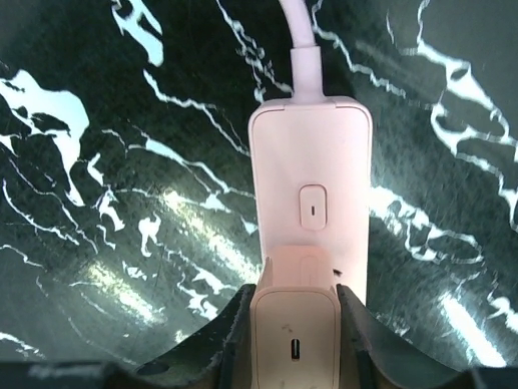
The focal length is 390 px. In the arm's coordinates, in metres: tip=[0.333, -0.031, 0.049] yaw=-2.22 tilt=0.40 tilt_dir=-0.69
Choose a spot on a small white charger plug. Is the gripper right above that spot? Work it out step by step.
Small white charger plug: pixel (295, 364)
Going straight down, the gripper lands at: (295, 296)
Offset right in the picture ~ -0.001 m
Offset up in the picture ~ -0.006 m
Picture right, in the arm's axes = (cos(yaw), sin(yaw)) = (cos(-2.22), sin(-2.22)) = (-0.605, -0.797)
Picture up, in the arm's axes = (-sin(yaw), cos(yaw)) = (0.797, -0.605)
Move = offset right * picture right + offset up * picture up = -0.001 * (-0.605, -0.797) + (-0.006) * (0.797, -0.605) = (-0.004, 0.004) m
Target = tip + move = (0.333, -0.031) + (-0.004, 0.004) = (0.329, -0.027) m
Distance to move = sqrt((-0.004)**2 + 0.004**2) = 0.006 m
Lined up (within 0.02 m)? 0.006 < 0.02, so yes
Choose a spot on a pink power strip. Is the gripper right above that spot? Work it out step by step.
Pink power strip: pixel (309, 180)
Going straight down, the gripper lands at: (295, 296)
Offset right in the picture ~ 0.005 m
Offset up in the picture ~ 0.039 m
Picture right, in the arm's axes = (cos(yaw), sin(yaw)) = (cos(-2.22), sin(-2.22)) = (-0.605, -0.797)
Picture up, in the arm's axes = (-sin(yaw), cos(yaw)) = (0.797, -0.605)
Move = offset right * picture right + offset up * picture up = 0.005 * (-0.605, -0.797) + 0.039 * (0.797, -0.605) = (0.028, -0.028) m
Target = tip + move = (0.333, -0.031) + (0.028, -0.028) = (0.361, -0.059) m
Distance to move = sqrt(0.028**2 + (-0.028)**2) = 0.040 m
Lined up (within 0.02 m)? 0.040 >= 0.02, so no
